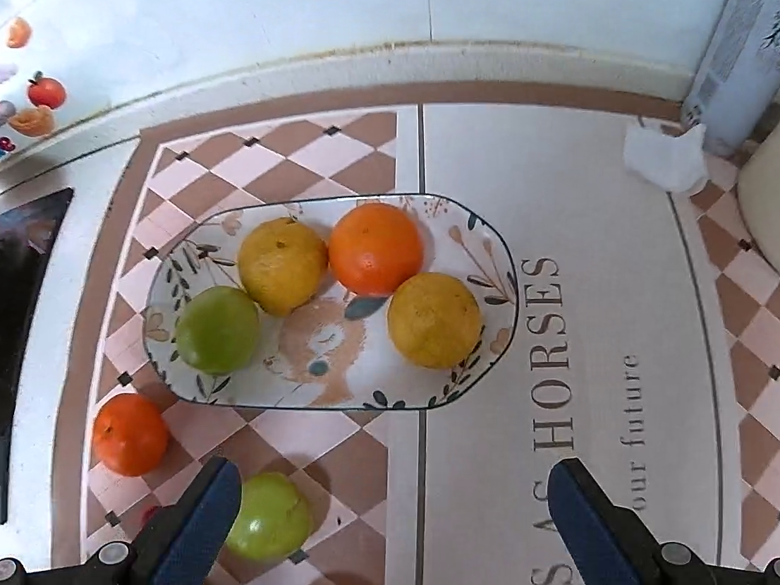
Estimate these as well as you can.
Operator: Between the flower-patterned plate located at (331, 353) and the dark orange located at (131, 430), which one has the shorter length in reality?
Robot: dark orange
Operator: what sideways direction should the dark orange located at (131, 430) move in to be centred in the image horizontally?
Robot: right
Operator: Is the yellow fruit located at (432, 312) more than 10 centimeters in width? Yes or no?
Robot: no
Operator: Keeping the flower-patterned plate located at (331, 353) where it is, which way must the dark orange located at (131, 430) be moved to reach it, right or left?
Robot: right
Operator: quick one: in the image, would the green apple located at (272, 526) go down or up to get to the yellow fruit located at (432, 312)?
Robot: up
